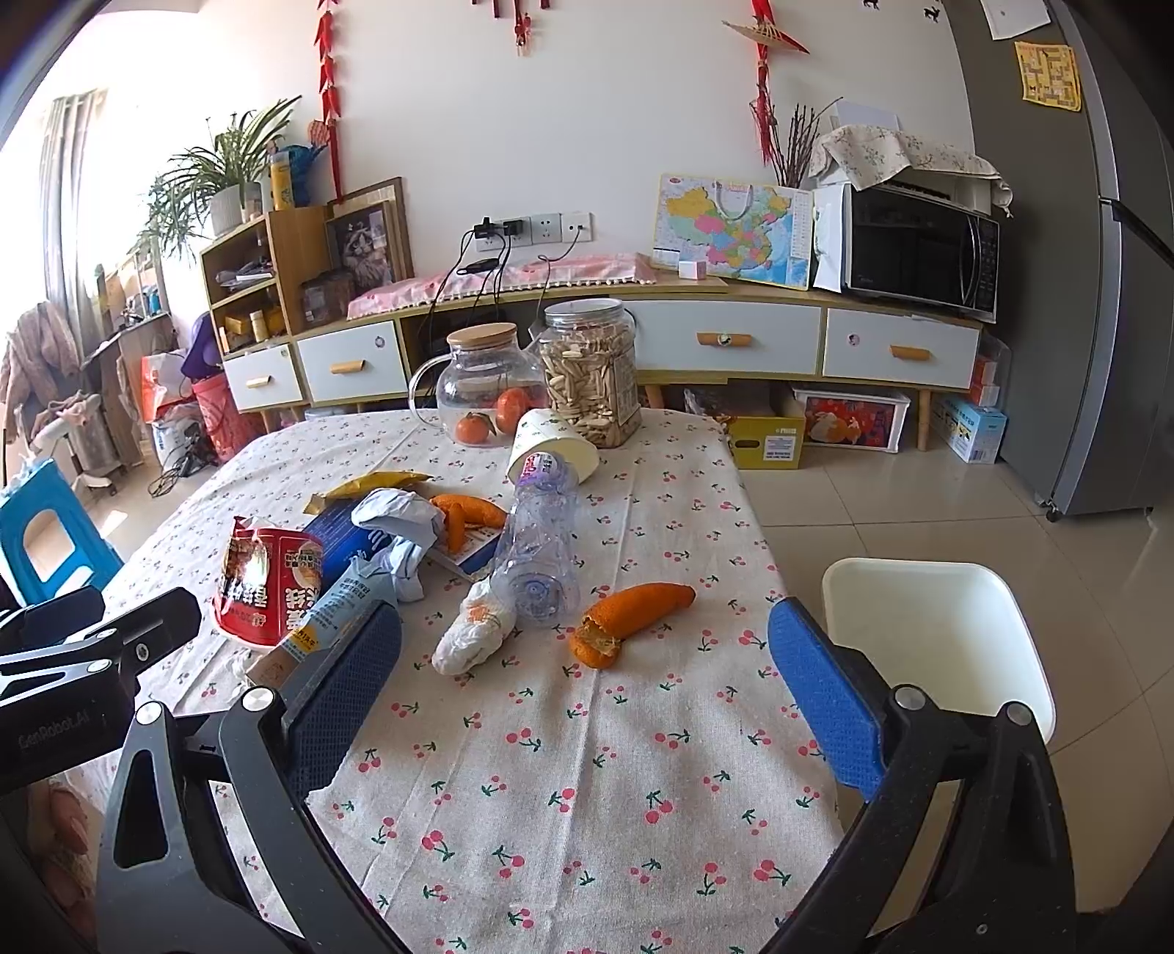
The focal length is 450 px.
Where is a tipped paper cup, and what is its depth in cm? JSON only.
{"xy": [551, 444], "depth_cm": 40.0}
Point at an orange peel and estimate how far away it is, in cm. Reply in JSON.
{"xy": [632, 617], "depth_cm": 26.4}
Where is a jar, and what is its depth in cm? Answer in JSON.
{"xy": [591, 367], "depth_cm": 45.4}
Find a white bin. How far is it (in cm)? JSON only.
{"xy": [932, 646], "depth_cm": 37.5}
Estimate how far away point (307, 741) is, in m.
0.062
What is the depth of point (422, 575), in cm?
33.5
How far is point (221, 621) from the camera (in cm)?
24.1
